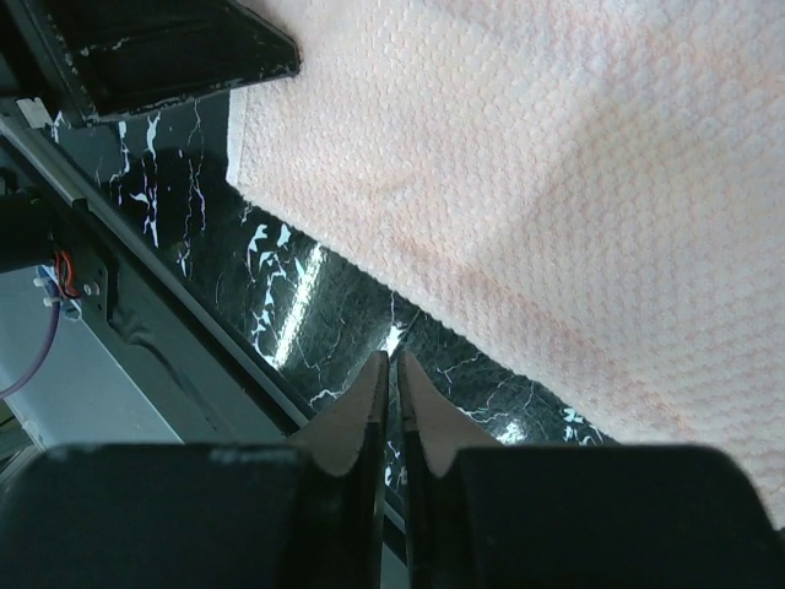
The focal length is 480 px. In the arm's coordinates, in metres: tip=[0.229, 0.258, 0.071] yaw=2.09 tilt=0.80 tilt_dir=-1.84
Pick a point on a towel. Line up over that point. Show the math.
Towel: at (557, 172)
Where the gripper would land: (468, 313)
Offset right in the picture ≈ 0.030 m
Offset up in the picture ≈ 0.054 m
Picture right, in the arm's axes = (cos(yaw), sin(yaw)) = (cos(2.09), sin(2.09)) = (-0.496, 0.868)
Picture up, in the arm's axes = (-sin(yaw), cos(yaw)) = (-0.868, -0.496)
Move = offset right × picture right + offset up × picture up = 0.030 × (-0.496, 0.868) + 0.054 × (-0.868, -0.496) = (-0.062, -0.001) m
New position = tip + move = (0.229, 0.258) + (-0.062, -0.001) = (0.167, 0.257) m
Length of the move = √((-0.062)² + (-0.001)²) = 0.062 m
Lined up before the move (within 0.02 m)? 0.062 ≥ 0.02, so no
